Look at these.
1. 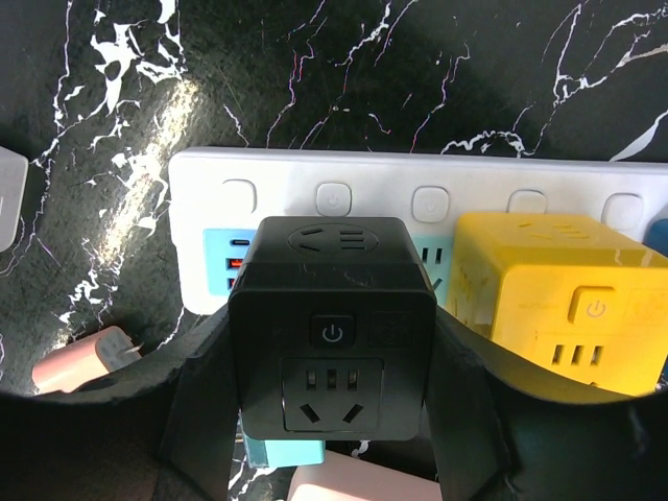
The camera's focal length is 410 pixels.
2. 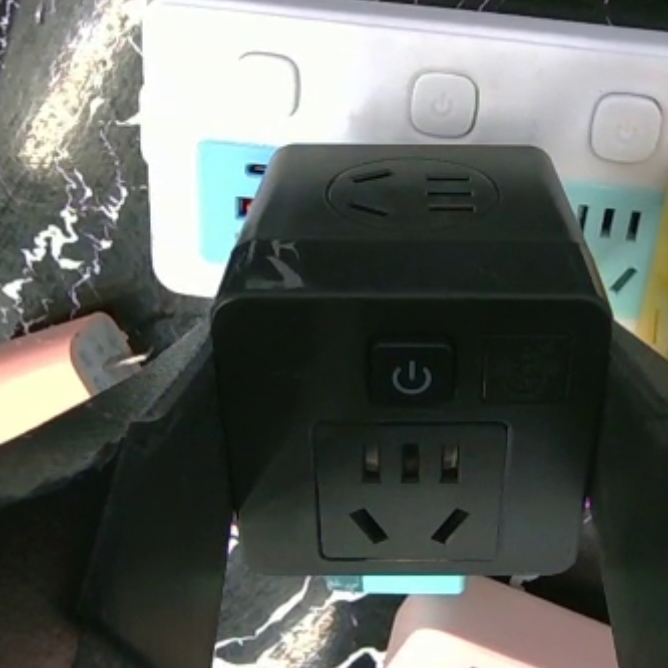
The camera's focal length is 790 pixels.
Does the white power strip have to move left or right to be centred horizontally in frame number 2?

left

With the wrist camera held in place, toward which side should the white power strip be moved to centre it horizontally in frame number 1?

right

